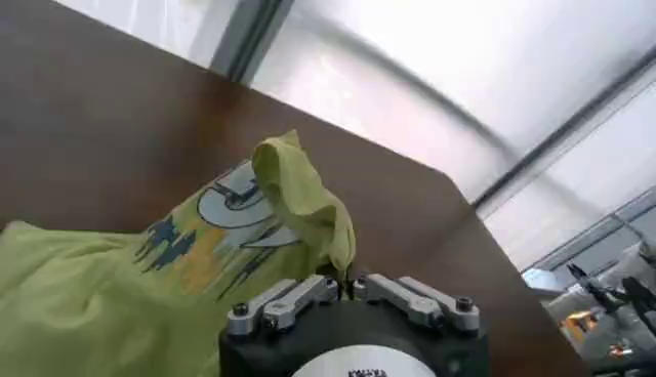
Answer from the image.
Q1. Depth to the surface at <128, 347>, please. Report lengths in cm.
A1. 22.6 cm

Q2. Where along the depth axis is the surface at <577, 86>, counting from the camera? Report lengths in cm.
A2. 108.1 cm

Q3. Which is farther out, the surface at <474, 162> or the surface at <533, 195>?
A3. The surface at <533, 195>

